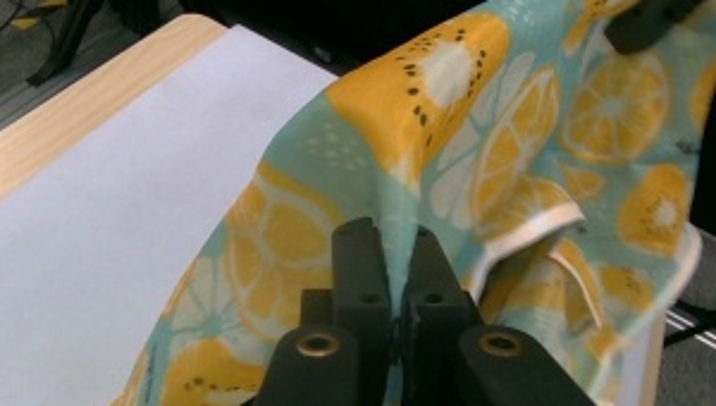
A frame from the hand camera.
Which is the more distant of the surface at (273, 65) and the surface at (60, 208)?

the surface at (273, 65)

ok so the surface at (79, 311) and the surface at (344, 361), which one is further away from the camera in this shot

the surface at (79, 311)

What's the distance from my viewpoint to the surface at (3, 10) in mm?

1390 millimeters

